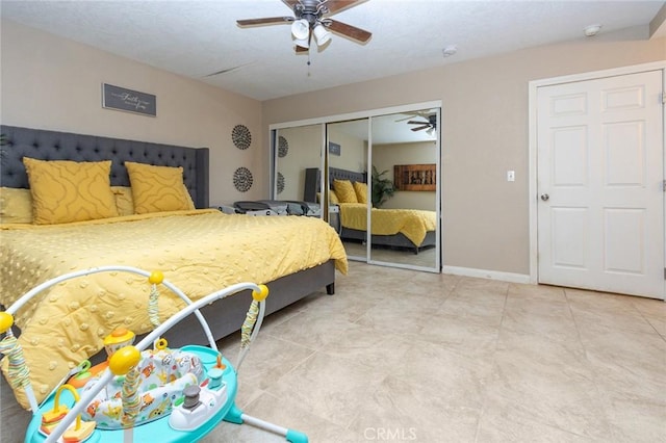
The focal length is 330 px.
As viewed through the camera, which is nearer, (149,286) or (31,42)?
(149,286)

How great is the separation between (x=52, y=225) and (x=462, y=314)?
303 cm

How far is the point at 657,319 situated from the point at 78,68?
5115 mm

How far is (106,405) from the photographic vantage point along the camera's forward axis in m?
0.91

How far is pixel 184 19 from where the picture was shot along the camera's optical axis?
2.63 meters

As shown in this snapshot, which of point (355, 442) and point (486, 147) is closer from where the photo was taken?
point (355, 442)

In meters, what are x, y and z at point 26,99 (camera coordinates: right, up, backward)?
(-2.54, 1.01, -2.71)

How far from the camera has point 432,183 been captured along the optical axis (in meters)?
3.77

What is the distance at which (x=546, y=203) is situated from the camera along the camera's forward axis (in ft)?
10.3

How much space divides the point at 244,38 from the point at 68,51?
1.56m

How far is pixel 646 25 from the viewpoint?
106 inches

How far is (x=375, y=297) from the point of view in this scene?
2830 mm

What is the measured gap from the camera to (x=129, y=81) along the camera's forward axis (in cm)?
337

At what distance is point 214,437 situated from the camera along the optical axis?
121 cm

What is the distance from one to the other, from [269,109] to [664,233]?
4681 mm

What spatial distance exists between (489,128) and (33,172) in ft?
13.1

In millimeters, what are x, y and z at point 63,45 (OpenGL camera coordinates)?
(-2384, 1563, -2893)

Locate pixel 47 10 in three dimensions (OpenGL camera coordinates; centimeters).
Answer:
(-218, 161, -249)

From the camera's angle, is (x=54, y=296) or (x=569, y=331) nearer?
(x=54, y=296)

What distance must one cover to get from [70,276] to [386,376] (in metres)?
1.37

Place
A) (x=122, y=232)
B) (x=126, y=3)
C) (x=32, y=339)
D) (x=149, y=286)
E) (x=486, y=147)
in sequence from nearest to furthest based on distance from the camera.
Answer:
(x=32, y=339) < (x=149, y=286) < (x=122, y=232) < (x=126, y=3) < (x=486, y=147)

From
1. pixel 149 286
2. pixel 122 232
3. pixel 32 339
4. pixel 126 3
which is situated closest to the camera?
pixel 32 339

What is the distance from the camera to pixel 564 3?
2436mm
